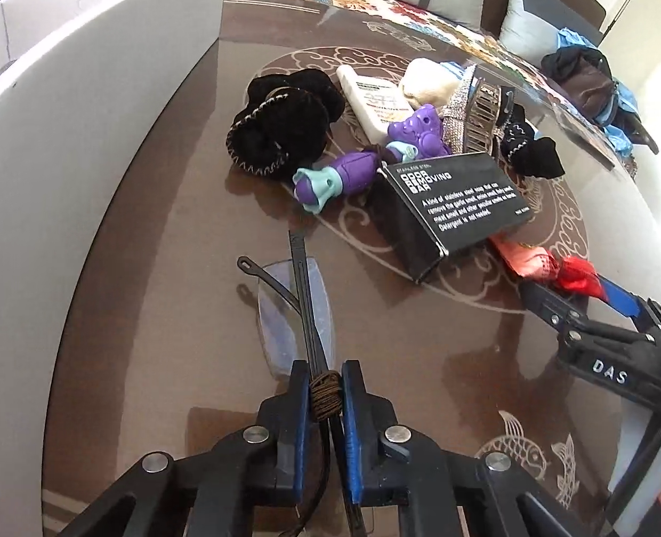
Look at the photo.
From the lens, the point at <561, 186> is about 30.7 centimetres away.
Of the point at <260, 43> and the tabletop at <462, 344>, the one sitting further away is the point at <260, 43>.
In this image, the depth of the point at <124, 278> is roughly 13.3 centimetres.
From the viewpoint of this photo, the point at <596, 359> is 11.9 centimetres away.
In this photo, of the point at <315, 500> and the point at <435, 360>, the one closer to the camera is the point at <315, 500>.
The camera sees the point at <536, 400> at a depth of 16.1 centimetres.
